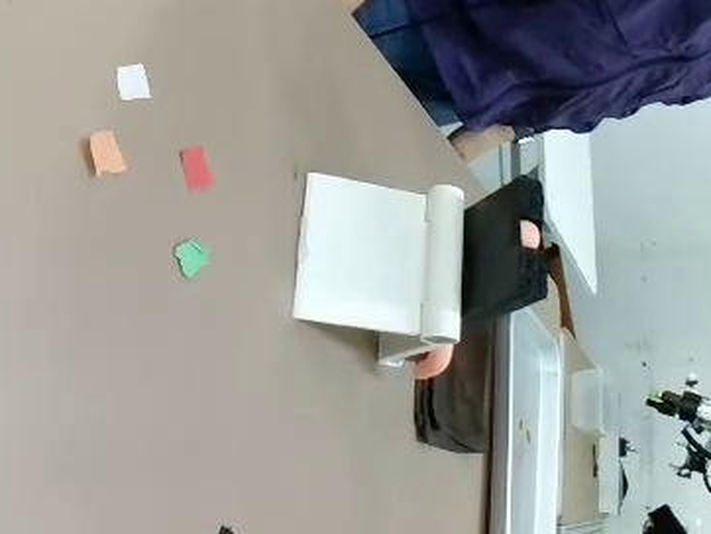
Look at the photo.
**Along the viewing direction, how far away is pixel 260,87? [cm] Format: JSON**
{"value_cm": 43.7}

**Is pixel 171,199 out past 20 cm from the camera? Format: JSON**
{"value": true}

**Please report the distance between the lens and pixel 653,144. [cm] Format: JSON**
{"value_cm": 327.6}

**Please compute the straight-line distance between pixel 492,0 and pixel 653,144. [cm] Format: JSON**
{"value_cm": 288.3}

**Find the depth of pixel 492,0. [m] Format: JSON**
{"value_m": 0.730}

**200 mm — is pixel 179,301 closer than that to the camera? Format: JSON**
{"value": false}

